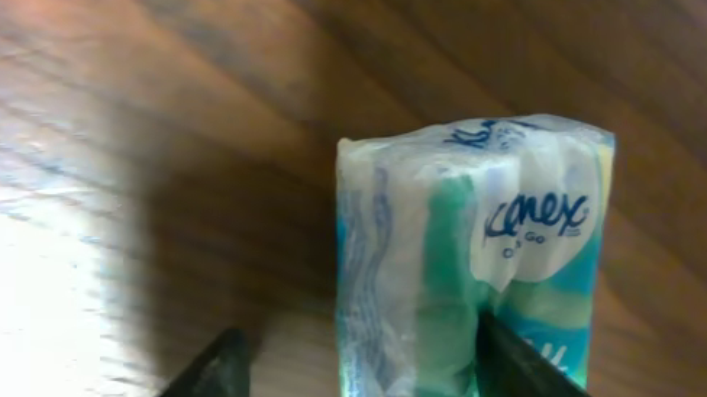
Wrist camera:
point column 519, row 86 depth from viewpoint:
10.7 centimetres
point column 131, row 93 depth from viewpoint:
8.2 centimetres
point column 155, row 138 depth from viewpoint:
8.5 centimetres
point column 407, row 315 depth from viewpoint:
8.3 centimetres
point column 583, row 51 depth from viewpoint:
11.0 centimetres
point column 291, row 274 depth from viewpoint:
10.0 centimetres
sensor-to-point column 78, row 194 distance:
8.3 centimetres
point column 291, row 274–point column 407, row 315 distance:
2.9 centimetres
